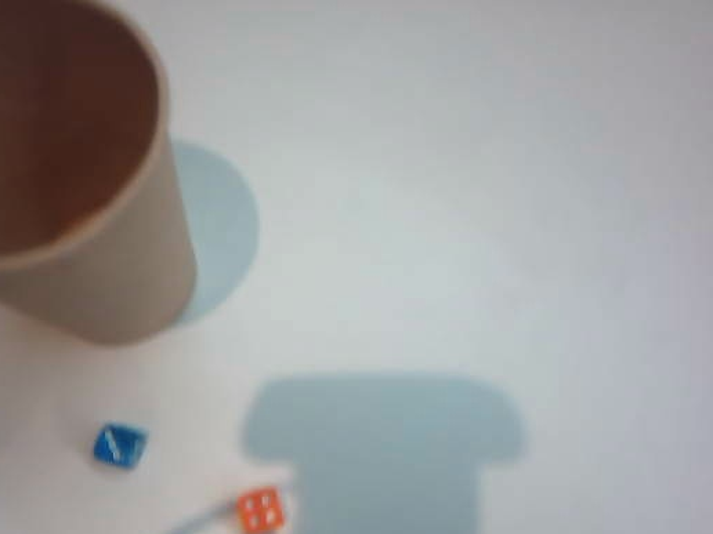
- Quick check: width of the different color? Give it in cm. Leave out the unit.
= 1.3
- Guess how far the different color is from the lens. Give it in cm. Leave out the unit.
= 18.7
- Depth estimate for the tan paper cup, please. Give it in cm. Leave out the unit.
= 19.6
